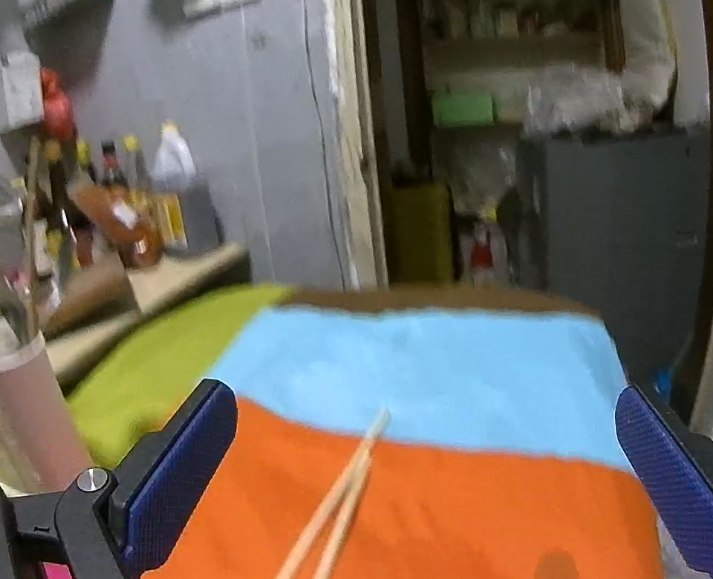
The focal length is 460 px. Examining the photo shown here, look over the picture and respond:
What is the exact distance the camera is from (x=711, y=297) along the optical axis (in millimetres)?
720

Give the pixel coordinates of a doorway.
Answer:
[521, 89]

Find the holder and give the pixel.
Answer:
(17, 415)

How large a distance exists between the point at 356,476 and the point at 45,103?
104.9 cm

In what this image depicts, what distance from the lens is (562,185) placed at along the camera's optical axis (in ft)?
3.24

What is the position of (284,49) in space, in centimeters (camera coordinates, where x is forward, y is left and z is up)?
(71.7, 13.9, 41.4)

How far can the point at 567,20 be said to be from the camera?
1.55m

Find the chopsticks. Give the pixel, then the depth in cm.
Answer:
[310,538], 23.5 cm

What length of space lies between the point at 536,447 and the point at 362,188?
597 mm

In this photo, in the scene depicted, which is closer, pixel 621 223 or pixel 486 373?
pixel 486 373

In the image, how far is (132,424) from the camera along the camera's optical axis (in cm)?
34.8

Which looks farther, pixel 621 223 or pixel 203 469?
pixel 621 223

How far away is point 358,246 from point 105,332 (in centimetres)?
46.5

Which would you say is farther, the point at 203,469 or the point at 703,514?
the point at 203,469

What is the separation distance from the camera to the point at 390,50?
175.9 cm

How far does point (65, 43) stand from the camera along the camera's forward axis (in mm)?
838

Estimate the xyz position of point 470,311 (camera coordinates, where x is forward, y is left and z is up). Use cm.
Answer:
(45.3, -11.5, -2.3)

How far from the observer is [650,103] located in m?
0.96

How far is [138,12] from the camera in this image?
76.1cm

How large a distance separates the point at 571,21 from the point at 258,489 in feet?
6.69
